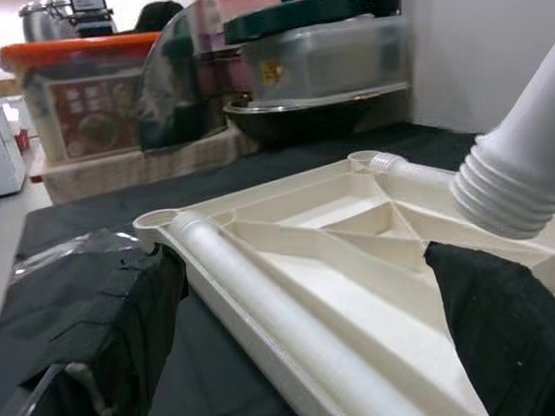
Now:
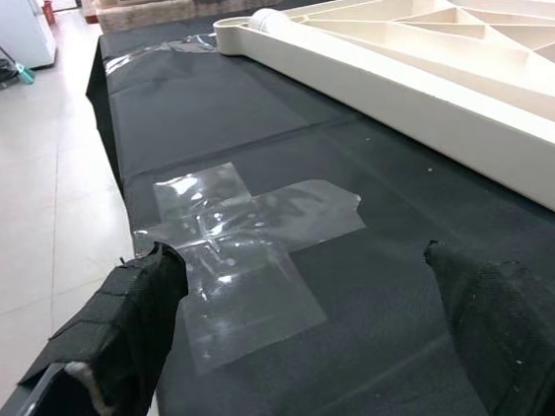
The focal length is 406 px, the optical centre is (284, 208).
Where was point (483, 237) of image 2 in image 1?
out of view
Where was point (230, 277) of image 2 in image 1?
out of view
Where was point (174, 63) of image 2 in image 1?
[85, 274]
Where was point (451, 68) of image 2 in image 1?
[374, 349]
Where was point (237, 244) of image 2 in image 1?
out of view
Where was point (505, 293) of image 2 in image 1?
on the gripper
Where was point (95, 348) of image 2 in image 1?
on the gripper
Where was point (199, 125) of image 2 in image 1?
hidden
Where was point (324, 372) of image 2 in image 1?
out of view
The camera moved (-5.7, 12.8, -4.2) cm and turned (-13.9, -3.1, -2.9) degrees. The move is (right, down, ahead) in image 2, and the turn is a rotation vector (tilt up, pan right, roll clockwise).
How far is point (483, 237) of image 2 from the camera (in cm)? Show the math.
Same point in image 1: out of view, so can't triangulate
Depth: about 19.2 cm
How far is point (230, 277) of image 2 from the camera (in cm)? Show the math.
Same point in image 1: out of view, so can't triangulate
Depth: about 18.6 cm
